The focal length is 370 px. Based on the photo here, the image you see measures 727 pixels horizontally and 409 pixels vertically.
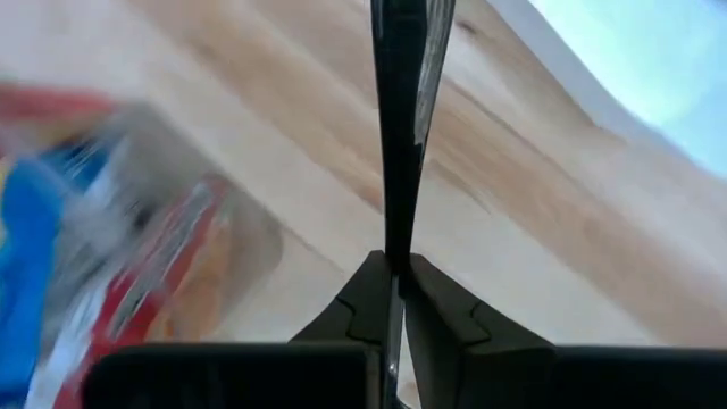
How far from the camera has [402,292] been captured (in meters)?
0.095

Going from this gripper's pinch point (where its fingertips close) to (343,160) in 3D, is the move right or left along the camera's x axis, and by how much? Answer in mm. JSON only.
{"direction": "left", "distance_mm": 22}

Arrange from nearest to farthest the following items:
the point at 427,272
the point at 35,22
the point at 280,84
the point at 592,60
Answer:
the point at 427,272, the point at 592,60, the point at 280,84, the point at 35,22

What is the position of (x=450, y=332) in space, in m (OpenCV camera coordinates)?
(0.015, 0.021, 0.062)

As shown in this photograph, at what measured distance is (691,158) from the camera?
0.554 feet

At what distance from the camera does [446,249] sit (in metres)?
0.204

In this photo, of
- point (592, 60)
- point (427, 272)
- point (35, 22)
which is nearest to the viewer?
point (427, 272)

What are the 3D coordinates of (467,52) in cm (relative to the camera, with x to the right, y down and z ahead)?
(5.0, -7.5, 17.8)

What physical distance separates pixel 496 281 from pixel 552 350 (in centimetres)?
17.7

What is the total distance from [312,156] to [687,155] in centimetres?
18.3

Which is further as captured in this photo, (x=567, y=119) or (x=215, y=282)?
(x=215, y=282)

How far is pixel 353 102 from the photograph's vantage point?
19.6 cm

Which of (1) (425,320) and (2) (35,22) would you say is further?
(2) (35,22)

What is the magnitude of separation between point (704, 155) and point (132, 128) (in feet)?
1.010

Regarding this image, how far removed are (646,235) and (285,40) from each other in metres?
0.209

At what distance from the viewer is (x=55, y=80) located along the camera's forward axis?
23.2 centimetres

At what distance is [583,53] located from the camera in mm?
168

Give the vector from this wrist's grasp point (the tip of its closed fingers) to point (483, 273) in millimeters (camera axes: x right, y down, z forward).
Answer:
(55, 18, 94)

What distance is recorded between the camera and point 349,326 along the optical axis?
63 mm

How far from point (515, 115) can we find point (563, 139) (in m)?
0.026

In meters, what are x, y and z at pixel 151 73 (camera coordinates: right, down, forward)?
(-0.126, -0.079, 0.217)

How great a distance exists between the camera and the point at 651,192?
0.176 m

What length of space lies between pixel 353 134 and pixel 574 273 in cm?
13.8

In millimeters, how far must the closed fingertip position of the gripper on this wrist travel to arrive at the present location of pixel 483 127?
108

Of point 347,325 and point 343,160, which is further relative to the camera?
point 343,160

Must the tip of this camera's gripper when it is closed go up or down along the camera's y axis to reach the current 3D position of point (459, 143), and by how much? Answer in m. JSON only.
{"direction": "up", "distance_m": 0.051}

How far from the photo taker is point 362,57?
0.189 metres
